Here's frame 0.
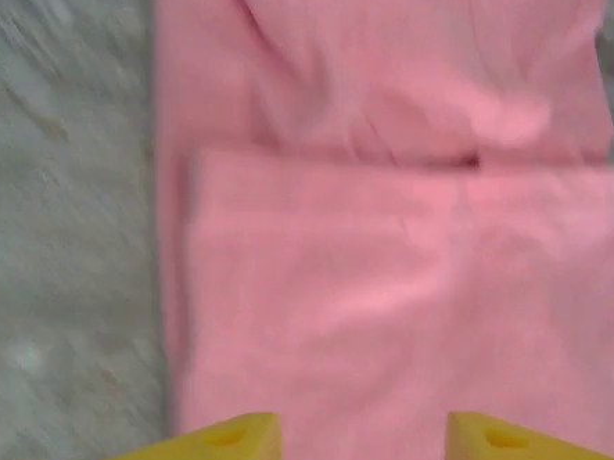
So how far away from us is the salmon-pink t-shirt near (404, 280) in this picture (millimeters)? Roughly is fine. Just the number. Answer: 239
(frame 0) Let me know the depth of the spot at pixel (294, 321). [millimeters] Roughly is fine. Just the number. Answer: 222
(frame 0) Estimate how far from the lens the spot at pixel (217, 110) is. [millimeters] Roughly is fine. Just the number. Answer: 225
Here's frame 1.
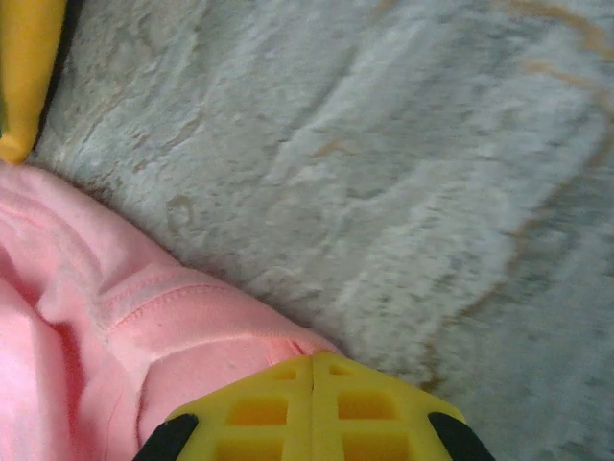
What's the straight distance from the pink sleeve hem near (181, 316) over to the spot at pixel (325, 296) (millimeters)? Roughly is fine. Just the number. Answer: 42
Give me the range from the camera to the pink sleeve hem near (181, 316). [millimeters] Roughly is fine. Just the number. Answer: 105
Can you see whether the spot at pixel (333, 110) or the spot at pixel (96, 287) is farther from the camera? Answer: spot at pixel (96, 287)
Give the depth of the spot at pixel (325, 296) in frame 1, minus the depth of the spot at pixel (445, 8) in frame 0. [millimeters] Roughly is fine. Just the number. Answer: -163
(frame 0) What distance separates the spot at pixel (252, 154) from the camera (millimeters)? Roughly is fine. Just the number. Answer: 215
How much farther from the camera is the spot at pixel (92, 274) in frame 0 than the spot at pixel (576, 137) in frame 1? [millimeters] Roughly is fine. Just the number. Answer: 140
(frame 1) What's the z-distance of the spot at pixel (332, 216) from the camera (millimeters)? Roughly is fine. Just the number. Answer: 90
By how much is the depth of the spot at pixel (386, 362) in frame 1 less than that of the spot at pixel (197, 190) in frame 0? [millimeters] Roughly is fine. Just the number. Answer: 121
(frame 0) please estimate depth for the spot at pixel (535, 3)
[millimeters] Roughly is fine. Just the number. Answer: 293
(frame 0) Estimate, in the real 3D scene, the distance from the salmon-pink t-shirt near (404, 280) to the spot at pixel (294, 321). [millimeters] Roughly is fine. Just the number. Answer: 53
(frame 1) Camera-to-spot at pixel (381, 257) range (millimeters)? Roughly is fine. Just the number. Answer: 85
